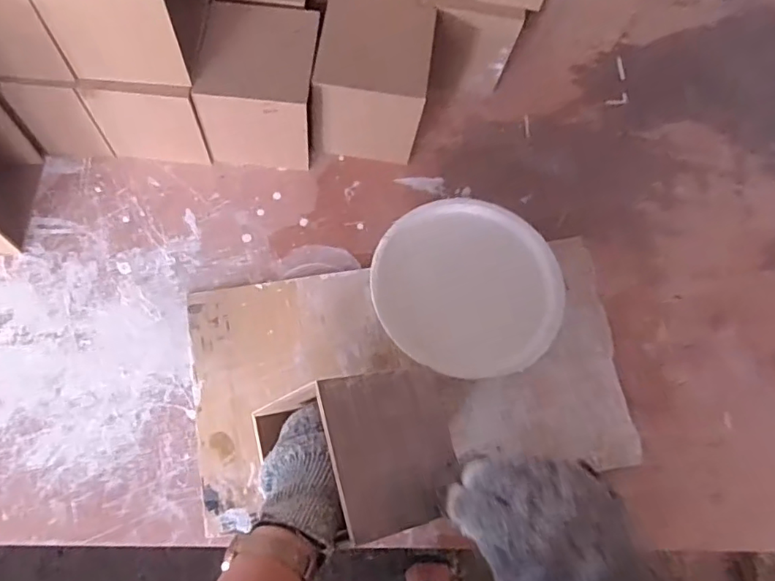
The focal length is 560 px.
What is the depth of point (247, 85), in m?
0.52
